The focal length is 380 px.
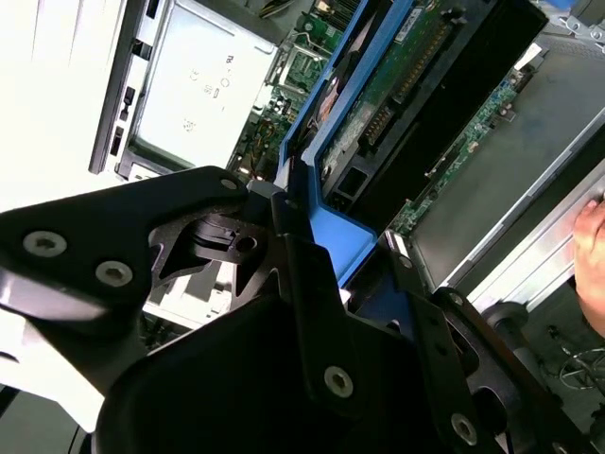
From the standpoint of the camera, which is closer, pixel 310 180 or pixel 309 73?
pixel 310 180

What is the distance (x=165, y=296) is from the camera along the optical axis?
0.605 meters

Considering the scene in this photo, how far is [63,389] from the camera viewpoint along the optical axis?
2.61 inches

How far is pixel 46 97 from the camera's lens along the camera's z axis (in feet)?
1.479

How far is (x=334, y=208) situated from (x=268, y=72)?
0.194 m

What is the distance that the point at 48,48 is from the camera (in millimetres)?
422

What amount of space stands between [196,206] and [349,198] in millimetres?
58

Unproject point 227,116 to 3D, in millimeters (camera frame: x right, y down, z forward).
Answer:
(-58, -85, 295)

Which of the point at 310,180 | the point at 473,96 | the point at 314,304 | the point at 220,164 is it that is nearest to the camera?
the point at 314,304

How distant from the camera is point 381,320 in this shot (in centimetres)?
11.1

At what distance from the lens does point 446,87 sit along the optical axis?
110mm

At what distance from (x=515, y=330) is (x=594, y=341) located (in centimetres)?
156.9

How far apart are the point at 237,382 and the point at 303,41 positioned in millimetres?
392

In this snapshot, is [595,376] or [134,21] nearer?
[134,21]

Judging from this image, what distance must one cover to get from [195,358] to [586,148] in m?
0.335

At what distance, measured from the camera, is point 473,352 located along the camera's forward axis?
10.8 centimetres

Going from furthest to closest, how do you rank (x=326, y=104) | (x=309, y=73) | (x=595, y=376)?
(x=595, y=376) → (x=309, y=73) → (x=326, y=104)

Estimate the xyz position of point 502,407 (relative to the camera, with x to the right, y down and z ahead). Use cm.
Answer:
(5.2, 4.7, 9.6)

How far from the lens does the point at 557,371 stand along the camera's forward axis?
5.896 feet

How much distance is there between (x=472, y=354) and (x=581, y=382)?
221.5cm

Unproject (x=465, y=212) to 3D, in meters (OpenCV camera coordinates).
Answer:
(0.176, -0.014, 0.399)

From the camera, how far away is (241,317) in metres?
0.078

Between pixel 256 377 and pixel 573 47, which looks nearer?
pixel 256 377
